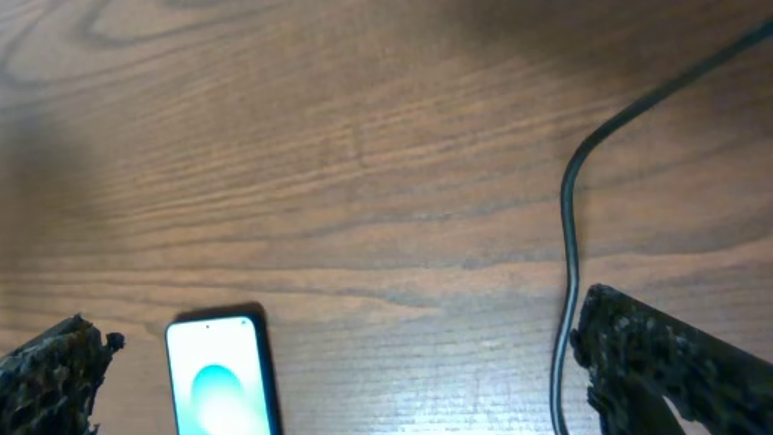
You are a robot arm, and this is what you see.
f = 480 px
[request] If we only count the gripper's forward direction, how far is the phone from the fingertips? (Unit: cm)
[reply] 13.5 centimetres
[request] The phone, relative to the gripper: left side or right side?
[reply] left
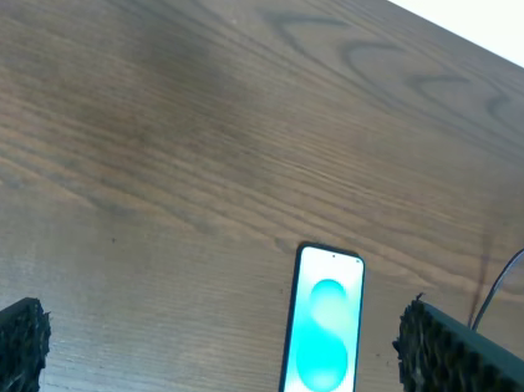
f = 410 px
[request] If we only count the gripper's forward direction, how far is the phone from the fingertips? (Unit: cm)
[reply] 21.9 centimetres
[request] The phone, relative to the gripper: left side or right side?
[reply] right
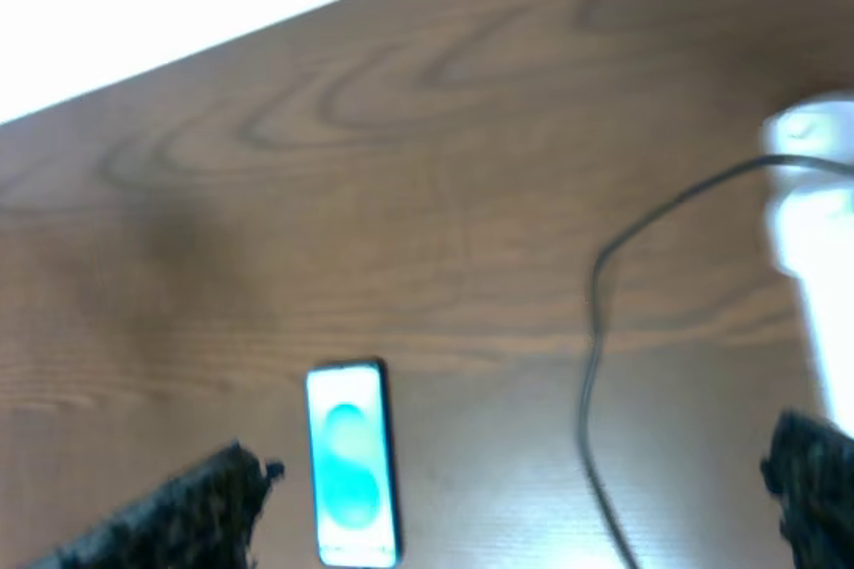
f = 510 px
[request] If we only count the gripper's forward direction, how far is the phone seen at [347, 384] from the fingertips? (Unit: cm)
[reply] 28.1 centimetres
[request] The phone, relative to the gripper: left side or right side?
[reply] left
